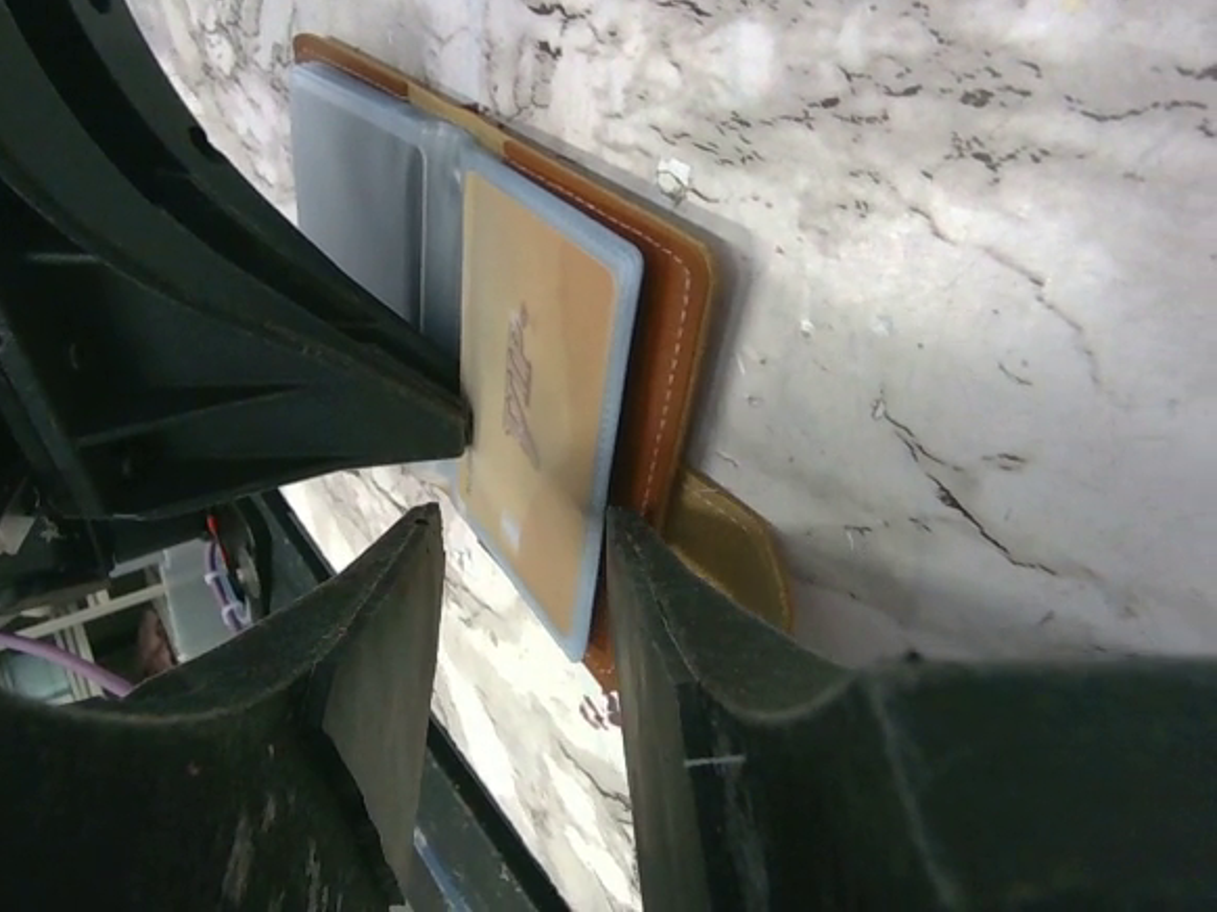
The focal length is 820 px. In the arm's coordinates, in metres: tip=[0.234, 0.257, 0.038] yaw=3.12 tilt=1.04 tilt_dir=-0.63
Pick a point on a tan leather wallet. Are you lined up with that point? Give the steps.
Tan leather wallet: pixel (718, 534)
Spot straight below the gripper: (579, 503)
Offset right in the image ≈ 0.026 m
Offset up in the image ≈ 0.002 m
Image right, in the arm's axes = (cos(yaw), sin(yaw)) = (cos(3.12), sin(3.12)) = (-1.000, 0.022)
Image up, in the arm's axes = (-sin(yaw), cos(yaw)) = (-0.022, -1.000)
Move = offset right × image right + offset up × image up = 0.026 × (-1.000, 0.022) + 0.002 × (-0.022, -1.000) = (-0.026, -0.001) m
New position = tip + move = (0.234, 0.257) + (-0.026, -0.001) = (0.208, 0.256) m
Distance to move = √((-0.026)² + (-0.001)²) = 0.026 m
Lined up (within 0.02 m)? 0.026 ≥ 0.02, so no
